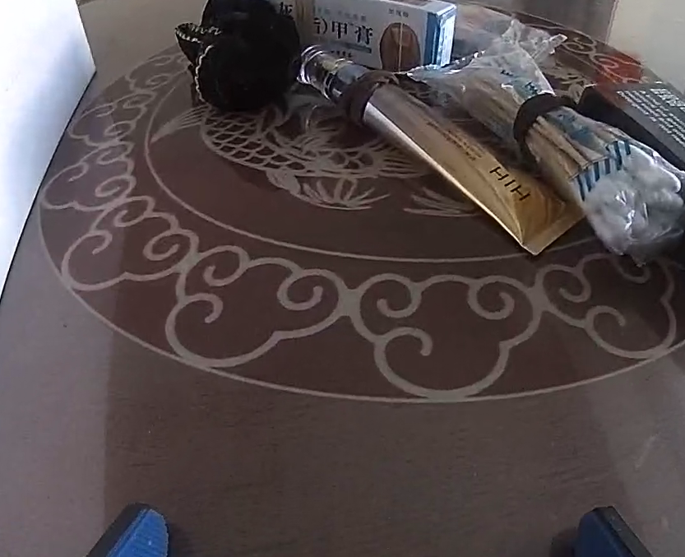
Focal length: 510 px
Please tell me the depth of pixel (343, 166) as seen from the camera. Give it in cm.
19.6 centimetres.
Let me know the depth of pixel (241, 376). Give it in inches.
About 5.4 inches.
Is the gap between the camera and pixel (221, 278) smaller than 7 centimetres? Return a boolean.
false
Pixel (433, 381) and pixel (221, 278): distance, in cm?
Roughly 7.5 centimetres in a straight line.
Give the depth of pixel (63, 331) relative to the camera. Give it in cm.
Pixel (63, 331) sits about 15.1 centimetres away.
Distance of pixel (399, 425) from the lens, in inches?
4.9 inches from the camera.
